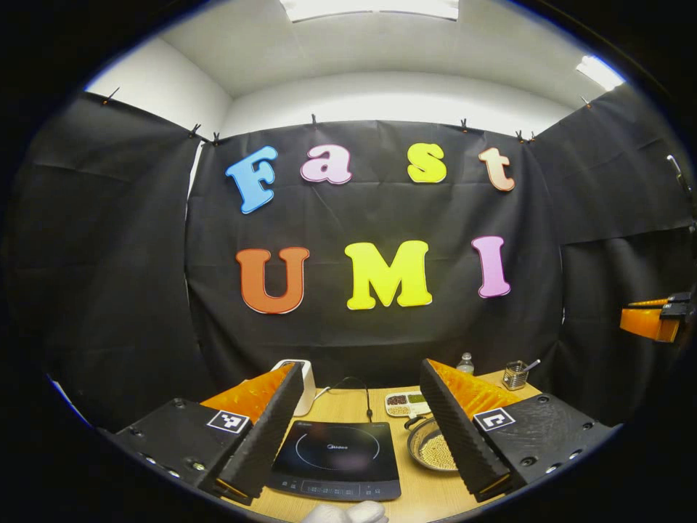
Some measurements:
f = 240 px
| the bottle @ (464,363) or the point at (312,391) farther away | point at (312,391) |
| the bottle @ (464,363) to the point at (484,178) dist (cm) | 88.6 |
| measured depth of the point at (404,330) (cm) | 81.9 |
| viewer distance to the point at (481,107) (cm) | 106.6 |
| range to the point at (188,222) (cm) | 88.6 |
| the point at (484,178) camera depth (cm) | 87.0 |
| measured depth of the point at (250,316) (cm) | 83.2 |
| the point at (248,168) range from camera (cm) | 91.7 |
